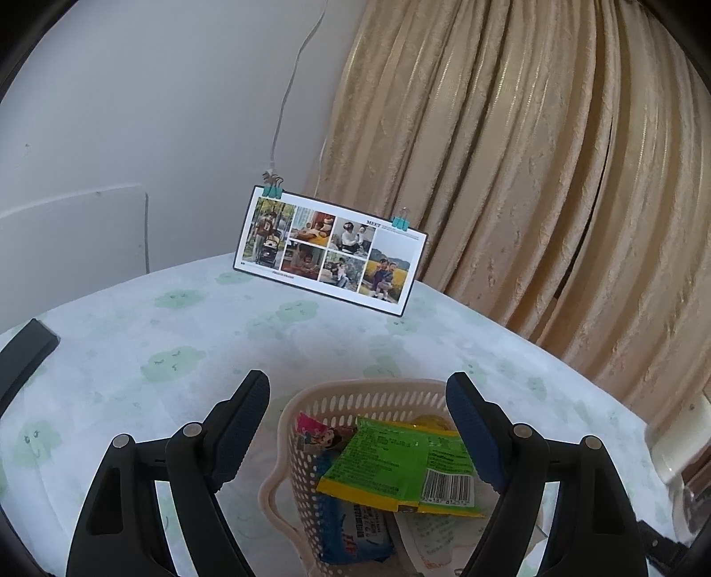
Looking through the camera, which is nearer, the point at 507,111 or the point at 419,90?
the point at 507,111

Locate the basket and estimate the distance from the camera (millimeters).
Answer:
(356, 400), 193 millimeters

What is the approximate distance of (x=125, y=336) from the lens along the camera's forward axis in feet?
0.72

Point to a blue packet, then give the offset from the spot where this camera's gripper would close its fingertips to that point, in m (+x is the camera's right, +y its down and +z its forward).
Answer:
[356,528], offset (0.000, 0.108, -0.004)

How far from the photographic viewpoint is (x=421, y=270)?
37.41 inches

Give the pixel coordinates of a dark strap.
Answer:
(25, 351)

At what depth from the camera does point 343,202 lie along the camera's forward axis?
1081mm

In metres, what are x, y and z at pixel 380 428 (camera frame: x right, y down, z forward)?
(0.016, 0.084, 0.166)

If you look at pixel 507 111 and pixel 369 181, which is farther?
pixel 369 181

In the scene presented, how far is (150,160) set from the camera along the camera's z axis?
1.736 feet

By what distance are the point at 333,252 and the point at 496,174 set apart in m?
0.63

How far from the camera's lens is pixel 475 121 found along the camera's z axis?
686mm

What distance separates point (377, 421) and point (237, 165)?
0.93 metres

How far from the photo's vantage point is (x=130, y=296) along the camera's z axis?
27.3 centimetres

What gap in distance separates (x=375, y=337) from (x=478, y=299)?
68.7 cm

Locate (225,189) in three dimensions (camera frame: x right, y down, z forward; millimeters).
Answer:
(-450, -381, 805)

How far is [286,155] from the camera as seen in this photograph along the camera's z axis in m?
0.94

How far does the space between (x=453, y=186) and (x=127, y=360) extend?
0.92m

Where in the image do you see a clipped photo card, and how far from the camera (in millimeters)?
[331, 251], 422 millimeters

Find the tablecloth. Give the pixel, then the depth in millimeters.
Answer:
[133, 355], 207 millimeters

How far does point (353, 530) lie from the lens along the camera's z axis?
0.411 feet

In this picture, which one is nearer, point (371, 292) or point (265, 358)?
point (265, 358)
